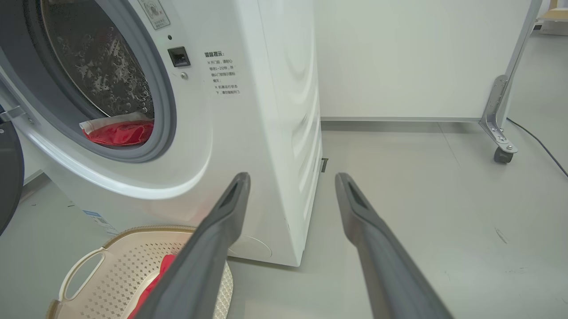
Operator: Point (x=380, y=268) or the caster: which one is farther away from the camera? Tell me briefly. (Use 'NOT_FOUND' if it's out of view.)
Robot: the caster
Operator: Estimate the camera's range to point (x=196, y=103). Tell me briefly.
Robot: Estimated at 27.9 cm.
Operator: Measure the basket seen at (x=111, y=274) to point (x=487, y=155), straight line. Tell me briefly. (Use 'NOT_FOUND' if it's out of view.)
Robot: It's about 110.1 cm.
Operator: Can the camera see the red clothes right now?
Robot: yes
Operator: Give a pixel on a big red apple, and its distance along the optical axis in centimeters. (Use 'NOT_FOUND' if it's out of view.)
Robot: NOT_FOUND
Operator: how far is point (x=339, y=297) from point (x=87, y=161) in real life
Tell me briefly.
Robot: 57.7 cm
